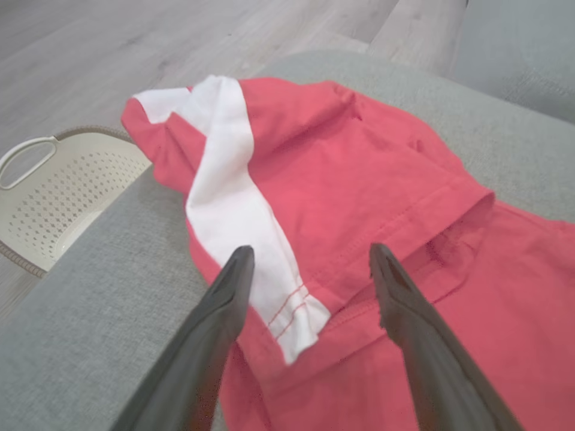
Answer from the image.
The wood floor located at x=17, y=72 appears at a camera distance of 0.881m.
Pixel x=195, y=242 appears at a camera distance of 0.120m.
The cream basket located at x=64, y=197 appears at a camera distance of 0.549m.
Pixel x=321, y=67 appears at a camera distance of 0.265m.
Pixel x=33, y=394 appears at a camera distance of 0.130m.
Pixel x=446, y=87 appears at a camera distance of 0.247m.
